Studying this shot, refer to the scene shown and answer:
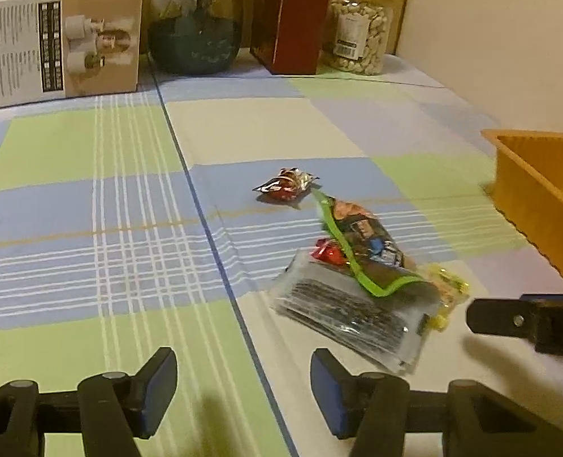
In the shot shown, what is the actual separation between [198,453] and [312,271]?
0.382 feet

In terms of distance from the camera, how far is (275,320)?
232 millimetres

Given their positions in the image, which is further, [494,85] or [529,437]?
[494,85]

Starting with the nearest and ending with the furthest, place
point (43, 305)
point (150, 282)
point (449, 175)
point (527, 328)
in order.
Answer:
1. point (527, 328)
2. point (43, 305)
3. point (150, 282)
4. point (449, 175)

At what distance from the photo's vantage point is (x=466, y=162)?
0.429 meters

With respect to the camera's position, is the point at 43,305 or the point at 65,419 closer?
the point at 65,419

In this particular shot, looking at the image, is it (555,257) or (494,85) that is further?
(494,85)

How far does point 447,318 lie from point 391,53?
2.114 ft

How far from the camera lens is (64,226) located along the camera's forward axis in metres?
0.267

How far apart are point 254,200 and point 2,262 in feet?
0.611

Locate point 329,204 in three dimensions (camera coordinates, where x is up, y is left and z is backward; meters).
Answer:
(0.016, -0.031, -0.278)

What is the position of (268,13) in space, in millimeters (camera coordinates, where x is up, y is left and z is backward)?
(293, 12, -525)

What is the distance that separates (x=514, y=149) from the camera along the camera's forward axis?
35.3 cm

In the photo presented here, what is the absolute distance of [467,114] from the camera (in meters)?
0.556

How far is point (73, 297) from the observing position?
0.726 feet

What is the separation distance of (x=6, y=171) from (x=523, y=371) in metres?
0.421

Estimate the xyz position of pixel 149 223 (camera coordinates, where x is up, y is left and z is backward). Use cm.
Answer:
(0.4, 9.1, -28.3)

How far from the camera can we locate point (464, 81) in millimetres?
607

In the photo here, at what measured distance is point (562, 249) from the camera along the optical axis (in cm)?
29.0

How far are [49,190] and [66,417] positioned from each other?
0.261 m

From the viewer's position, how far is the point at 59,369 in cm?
18.3

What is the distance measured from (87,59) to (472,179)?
0.432 m

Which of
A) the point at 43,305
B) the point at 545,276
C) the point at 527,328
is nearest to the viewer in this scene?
the point at 527,328
